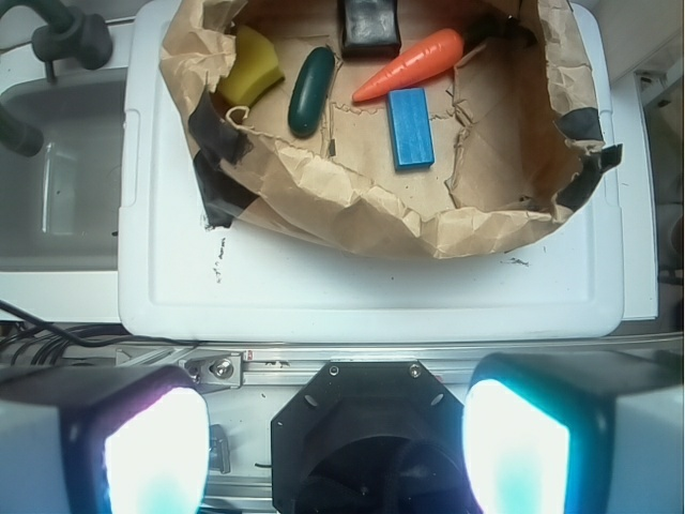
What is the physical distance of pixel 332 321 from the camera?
0.925ft

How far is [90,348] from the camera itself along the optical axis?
0.300m

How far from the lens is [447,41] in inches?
10.47

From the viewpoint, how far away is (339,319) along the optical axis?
0.282 metres

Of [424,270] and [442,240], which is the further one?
[424,270]

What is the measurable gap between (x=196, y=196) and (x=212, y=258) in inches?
2.08

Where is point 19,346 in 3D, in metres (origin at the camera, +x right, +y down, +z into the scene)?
(-0.282, 0.078, 0.302)

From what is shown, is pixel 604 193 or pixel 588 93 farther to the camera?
pixel 604 193

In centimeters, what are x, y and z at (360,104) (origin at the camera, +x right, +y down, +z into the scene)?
(2.8, -12.7, 28.1)

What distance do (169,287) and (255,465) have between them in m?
0.163

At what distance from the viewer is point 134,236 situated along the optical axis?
289 millimetres

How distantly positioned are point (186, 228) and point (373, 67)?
200 mm

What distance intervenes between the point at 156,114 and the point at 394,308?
0.256 meters

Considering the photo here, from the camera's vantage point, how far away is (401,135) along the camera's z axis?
0.271 m

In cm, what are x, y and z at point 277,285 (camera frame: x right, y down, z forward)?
(-3.8, 1.9, 28.3)

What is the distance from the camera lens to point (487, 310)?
0.920 ft

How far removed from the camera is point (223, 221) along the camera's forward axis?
0.282 m

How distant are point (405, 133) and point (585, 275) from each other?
19.2 cm

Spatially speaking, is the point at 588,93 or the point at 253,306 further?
the point at 253,306

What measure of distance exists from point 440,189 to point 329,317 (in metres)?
0.135

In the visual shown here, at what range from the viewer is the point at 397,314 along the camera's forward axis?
281 mm
